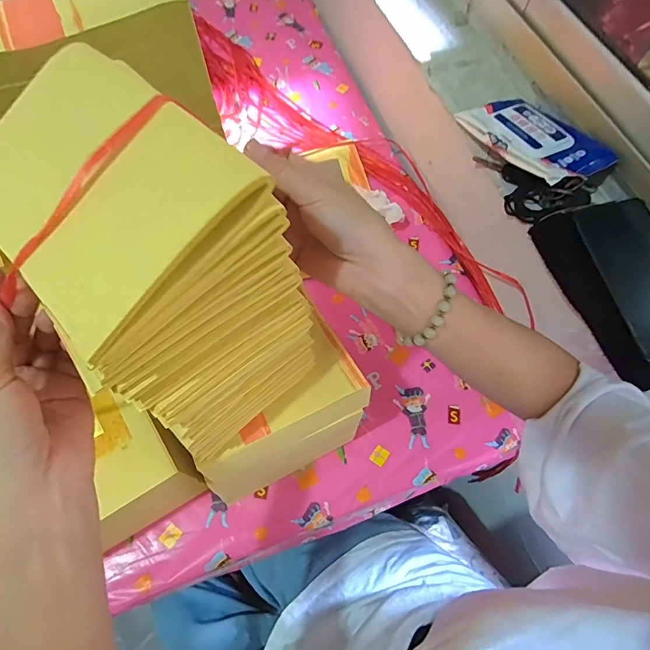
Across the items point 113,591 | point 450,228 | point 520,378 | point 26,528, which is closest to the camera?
point 26,528

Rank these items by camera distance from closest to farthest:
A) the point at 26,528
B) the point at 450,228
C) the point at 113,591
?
the point at 26,528
the point at 113,591
the point at 450,228

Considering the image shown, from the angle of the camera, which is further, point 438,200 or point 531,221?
point 438,200

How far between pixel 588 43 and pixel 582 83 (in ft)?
0.123

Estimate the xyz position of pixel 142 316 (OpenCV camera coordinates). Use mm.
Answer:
(-83, -4, 188)

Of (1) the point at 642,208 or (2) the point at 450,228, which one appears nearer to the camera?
(1) the point at 642,208

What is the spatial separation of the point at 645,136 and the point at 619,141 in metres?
0.027

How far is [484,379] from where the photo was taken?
13.35 inches

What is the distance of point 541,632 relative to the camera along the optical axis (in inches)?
9.11

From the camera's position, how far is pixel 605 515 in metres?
0.280

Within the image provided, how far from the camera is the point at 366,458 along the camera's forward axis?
1.598ft

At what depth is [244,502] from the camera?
46.1 centimetres

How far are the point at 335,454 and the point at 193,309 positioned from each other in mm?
328

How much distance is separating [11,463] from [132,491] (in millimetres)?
224

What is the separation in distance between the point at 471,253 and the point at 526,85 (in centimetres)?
22.3

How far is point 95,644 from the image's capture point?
0.738 feet

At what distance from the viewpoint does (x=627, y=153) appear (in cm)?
44.4

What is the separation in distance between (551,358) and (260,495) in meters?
0.333

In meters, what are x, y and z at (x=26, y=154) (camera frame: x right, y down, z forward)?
(-0.172, -0.098, 0.239)

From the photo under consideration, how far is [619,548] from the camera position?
10.90 inches

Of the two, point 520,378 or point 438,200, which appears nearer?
point 520,378

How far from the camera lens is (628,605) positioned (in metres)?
0.237

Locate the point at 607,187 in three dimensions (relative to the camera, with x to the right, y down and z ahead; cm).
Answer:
(32.4, -15.8, 47.9)
